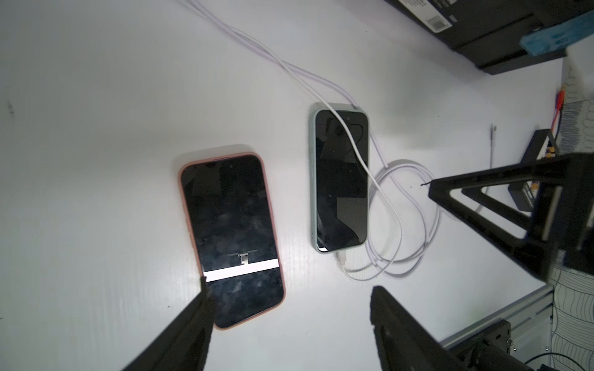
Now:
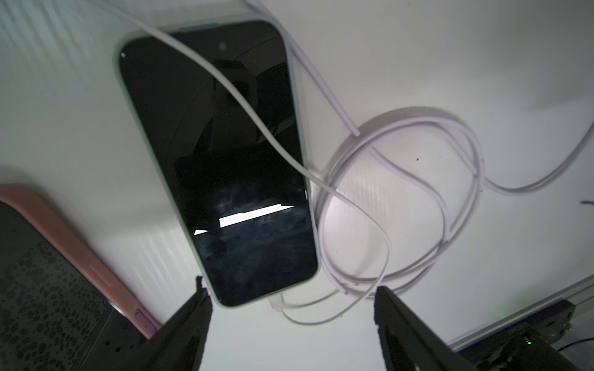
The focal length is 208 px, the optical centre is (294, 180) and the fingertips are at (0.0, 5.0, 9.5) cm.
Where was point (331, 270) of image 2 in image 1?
[370, 245]
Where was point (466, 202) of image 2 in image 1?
[435, 218]
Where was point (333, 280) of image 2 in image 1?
[370, 255]
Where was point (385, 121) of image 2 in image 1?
[396, 163]
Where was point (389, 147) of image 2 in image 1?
[398, 177]
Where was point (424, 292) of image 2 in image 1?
[417, 281]
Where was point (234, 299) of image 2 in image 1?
[324, 246]
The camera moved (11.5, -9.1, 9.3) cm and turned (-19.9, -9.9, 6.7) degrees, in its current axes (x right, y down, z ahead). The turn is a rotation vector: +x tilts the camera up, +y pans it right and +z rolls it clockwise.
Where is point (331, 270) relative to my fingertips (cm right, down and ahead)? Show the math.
Same point in image 1: (370, 245)
Lens distortion: small
Without the rotation = (370, 245) rotated by (19.9, 9.9, -6.7) degrees = (413, 161)
Shift in y = 161 − 270 = -109 px
Pixels from centre = 161 − 180 = -19 px
Depth = (focal length × move down − pixels from centre × move ahead) / shift = (208 × (-9.1) − (-19) × 9.3) / (-109) = (-1892.8 − (-176.7)) / (-109) = -1716.1 / (-109) = 15.7 cm
Right of the camera ≈ 2.8 cm
Down from the camera ≈ 6.4 cm
Offset = (right, down, depth) − fingertips = (2.8, 6.4, 15.7) − (0.0, 5.0, 9.5) = (2.8, 1.4, 6.2) cm
Between the fingers? no
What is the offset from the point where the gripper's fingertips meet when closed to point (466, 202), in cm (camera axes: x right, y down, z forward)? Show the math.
Same point in image 1: (435, 218)
Lens distortion: small
Without the rotation = (435, 218) rotated by (19.9, 9.9, -6.7) degrees = (497, 123)
Shift in y = 123 − 202 = -79 px
Pixels from centre = 123 − 180 = -57 px
Depth = (focal length × move down − pixels from centre × move ahead) / shift = (208 × (-9.1) − (-57) × 9.3) / (-79) = (-1892.8 − (-530.1)) / (-79) = -1362.7 / (-79) = 17.2 cm
Right of the camera = (x − centre x) × depth / focal length = (466 − 294) × 17.2 / 208 = 14.2 cm
Down from the camera = (y − centre y) × depth / focal length = (202 − 180) × 17.2 / 208 = 1.8 cm
Offset = (right, down, depth) − fingertips = (14.2, 1.8, 17.2) − (0.0, 5.0, 9.5) = (14.2, -3.2, 7.7) cm
Between the fingers? no
